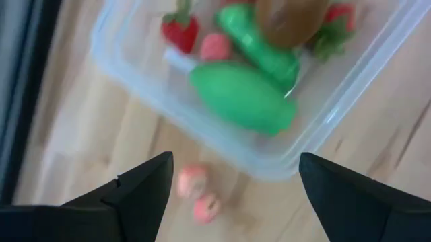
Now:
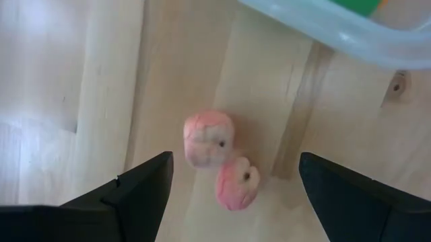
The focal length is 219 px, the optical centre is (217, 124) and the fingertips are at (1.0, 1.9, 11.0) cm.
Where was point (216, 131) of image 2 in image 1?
[197, 180]
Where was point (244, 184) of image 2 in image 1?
[210, 210]
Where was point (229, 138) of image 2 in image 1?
[204, 183]
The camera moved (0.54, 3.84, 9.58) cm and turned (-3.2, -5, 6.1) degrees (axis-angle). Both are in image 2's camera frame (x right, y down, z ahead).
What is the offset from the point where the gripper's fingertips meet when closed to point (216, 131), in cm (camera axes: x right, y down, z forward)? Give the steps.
Same point in image 1: (197, 180)
Lens distortion: small
With the camera's turn undone = (197, 180) rotated by (3.2, 5, -6.1) degrees = (222, 168)
Disparity in y = 168 - 131 = 37 px
Pixels from centre = 168 - 124 = 44 px
Depth = (focal length × move down - pixels from centre × move ahead) / disparity = (219 × 3.84 - 44 × 9.58) / 37 = (840.96 - 421.52) / 37 = 419.44 / 37 = 11.3 cm
Right of the camera = (x - centre x) × depth / focal length = (216 - 217) × 11.3 / 219 = -0.1 cm
Down from the camera = (y - centre y) × depth / focal length = (131 - 124) × 11.3 / 219 = 0.4 cm
Offset = (right, down, depth) - fingertips = (-0.1, 0.4, 11.3) - (1.0, 1.9, 11.0) = (-1.1, -1.5, 0.3) cm
Is that point where the fingertips would close? maybe
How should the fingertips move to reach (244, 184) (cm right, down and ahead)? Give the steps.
Same point in image 1: (210, 210)
Lens distortion: small
With the camera's turn undone = (210, 210) rotated by (3.2, 5, -6.1) degrees = (237, 196)
Disparity in y = 196 - 184 = 12 px
Pixels from centre = 196 - 124 = 72 px
Depth = (focal length × move down - pixels from centre × move ahead) / disparity = (219 × 3.84 - 72 × 9.58) / 12 = (840.96 - 689.76) / 12 = 151.2 / 12 = 12.6 cm
Right of the camera = (x - centre x) × depth / focal length = (244 - 217) × 12.6 / 219 = 1.6 cm
Down from the camera = (y - centre y) × depth / focal length = (184 - 124) × 12.6 / 219 = 3.5 cm
Offset = (right, down, depth) - fingertips = (1.6, 3.5, 12.6) - (1.0, 1.9, 11.0) = (0.6, 1.6, 1.6) cm
Is that point where the fingertips would close? no
